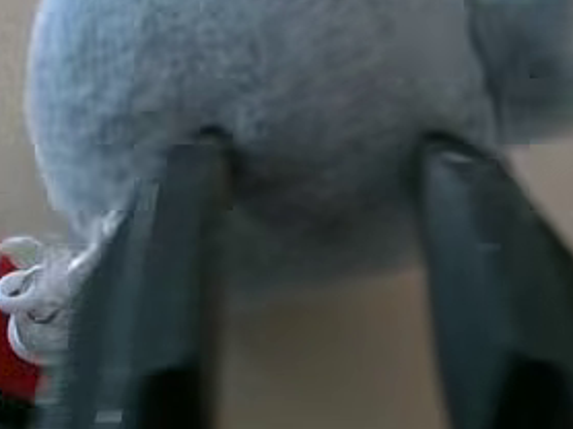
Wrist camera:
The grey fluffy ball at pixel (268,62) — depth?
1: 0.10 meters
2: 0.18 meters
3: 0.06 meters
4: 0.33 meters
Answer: 1
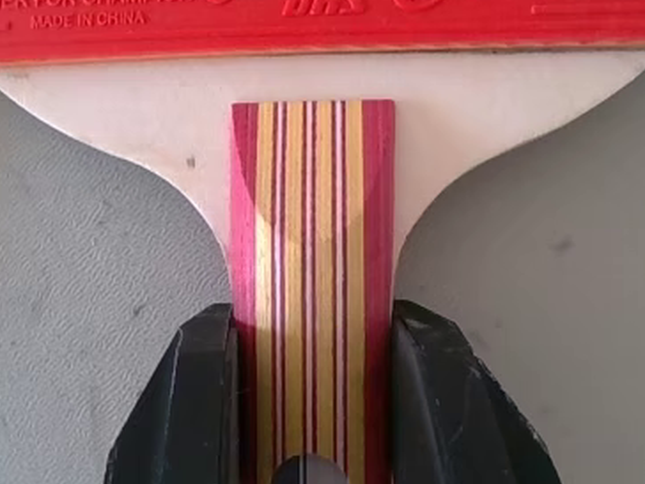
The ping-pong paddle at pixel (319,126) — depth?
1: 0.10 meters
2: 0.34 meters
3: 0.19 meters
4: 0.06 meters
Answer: 1
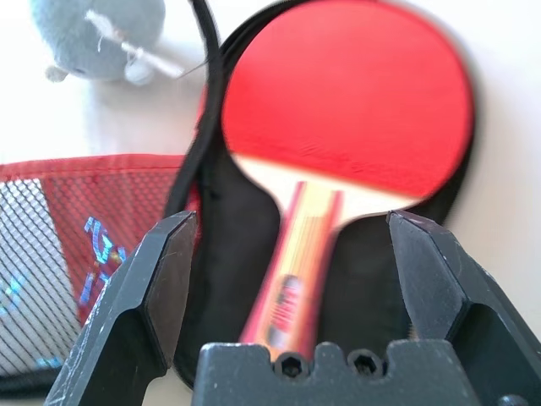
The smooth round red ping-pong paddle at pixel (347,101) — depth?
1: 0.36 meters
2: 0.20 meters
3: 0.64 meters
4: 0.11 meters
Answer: 2
